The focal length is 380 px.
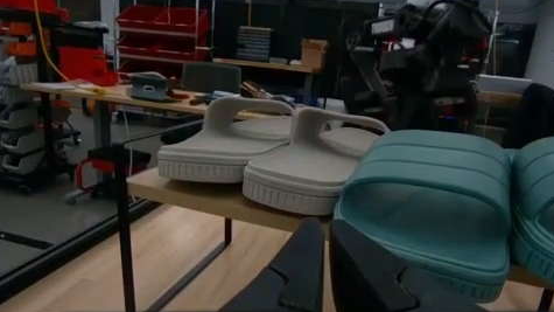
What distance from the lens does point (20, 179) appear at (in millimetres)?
2777

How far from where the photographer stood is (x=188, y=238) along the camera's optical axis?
52.9 centimetres

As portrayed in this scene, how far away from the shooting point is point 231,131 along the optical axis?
1.299 feet

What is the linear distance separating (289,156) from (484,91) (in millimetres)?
2386

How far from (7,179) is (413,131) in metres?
3.29

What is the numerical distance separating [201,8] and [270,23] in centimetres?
89.7

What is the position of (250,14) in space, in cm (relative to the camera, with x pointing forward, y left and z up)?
(470.5, 32.1, 171.9)

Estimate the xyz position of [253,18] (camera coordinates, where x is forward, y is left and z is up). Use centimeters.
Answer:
(470.0, 27.8, 167.6)

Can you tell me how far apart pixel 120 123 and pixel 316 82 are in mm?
2142

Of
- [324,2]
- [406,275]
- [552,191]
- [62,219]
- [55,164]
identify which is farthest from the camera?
[324,2]

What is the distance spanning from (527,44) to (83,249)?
17.326ft

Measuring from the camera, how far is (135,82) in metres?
2.30

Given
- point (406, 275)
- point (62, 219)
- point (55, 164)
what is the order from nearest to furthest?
point (406, 275), point (62, 219), point (55, 164)

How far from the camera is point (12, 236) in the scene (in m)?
2.19

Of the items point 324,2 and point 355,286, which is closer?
point 355,286

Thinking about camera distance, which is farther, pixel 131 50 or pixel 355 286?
pixel 131 50

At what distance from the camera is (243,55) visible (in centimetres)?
475.0

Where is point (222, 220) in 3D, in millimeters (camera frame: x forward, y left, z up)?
(592, 85, -101)

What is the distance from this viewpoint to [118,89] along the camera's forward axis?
2576 mm

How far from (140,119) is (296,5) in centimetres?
232.4

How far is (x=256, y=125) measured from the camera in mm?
412

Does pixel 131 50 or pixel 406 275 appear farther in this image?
pixel 131 50

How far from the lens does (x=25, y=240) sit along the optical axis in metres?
2.16
